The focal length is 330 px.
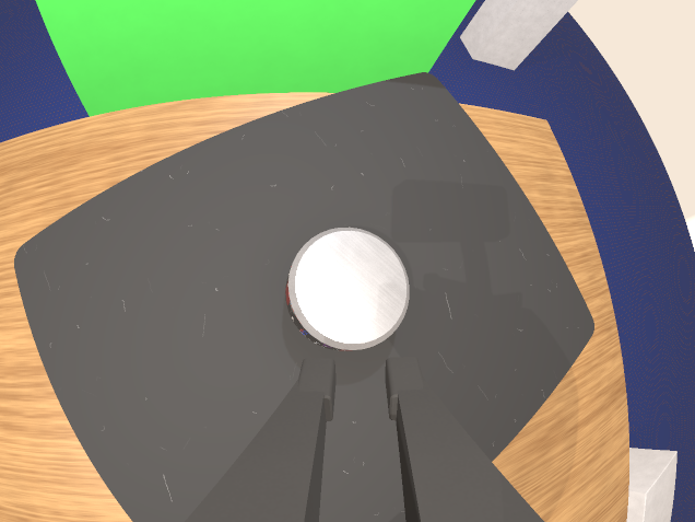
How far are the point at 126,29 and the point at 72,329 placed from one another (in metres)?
0.52

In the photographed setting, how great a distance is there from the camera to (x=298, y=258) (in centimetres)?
21.7

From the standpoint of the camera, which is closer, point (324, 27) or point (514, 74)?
point (324, 27)

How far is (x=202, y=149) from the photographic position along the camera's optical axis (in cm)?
25.5

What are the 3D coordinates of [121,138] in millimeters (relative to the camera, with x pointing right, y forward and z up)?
(-203, 238, 109)

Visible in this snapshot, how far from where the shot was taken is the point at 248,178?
259mm

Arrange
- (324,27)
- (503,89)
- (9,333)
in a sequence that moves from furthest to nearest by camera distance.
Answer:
(503,89)
(324,27)
(9,333)

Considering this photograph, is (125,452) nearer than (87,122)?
Yes

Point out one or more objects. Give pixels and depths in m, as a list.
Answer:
- can (346,289): 0.218 m

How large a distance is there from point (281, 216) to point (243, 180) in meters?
0.04

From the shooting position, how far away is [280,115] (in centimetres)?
28.3

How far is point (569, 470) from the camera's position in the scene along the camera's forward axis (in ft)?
0.85

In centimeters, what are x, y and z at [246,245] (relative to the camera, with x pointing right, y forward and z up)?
(-7.6, 24.4, 1.2)

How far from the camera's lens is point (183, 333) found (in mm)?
214

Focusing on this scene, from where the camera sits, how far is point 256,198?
256mm

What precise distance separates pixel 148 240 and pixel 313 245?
130 millimetres

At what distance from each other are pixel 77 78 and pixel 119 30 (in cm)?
15.3

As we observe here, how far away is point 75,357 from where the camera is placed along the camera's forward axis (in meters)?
0.18
